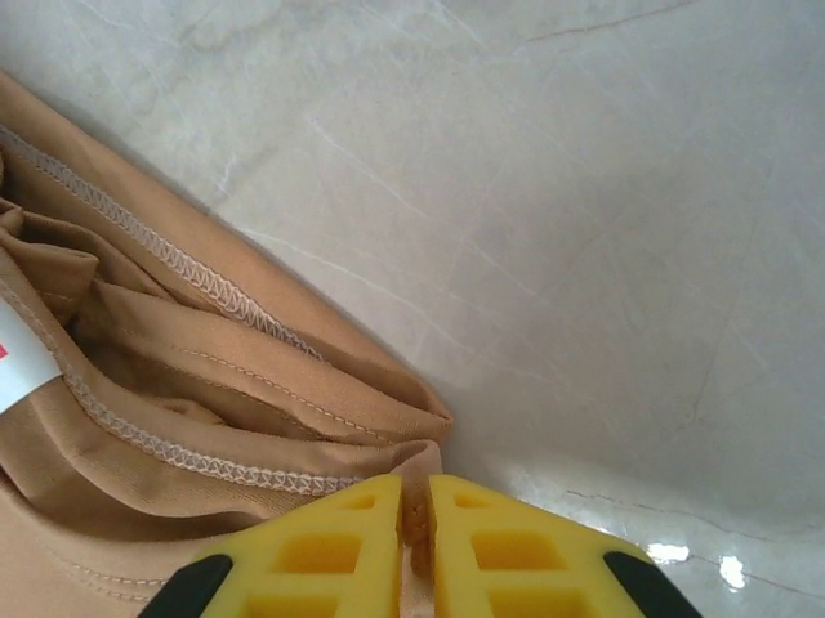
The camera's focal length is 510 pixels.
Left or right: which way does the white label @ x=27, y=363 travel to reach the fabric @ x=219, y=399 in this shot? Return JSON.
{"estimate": "right"}
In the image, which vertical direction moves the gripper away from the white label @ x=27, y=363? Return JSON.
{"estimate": "down"}
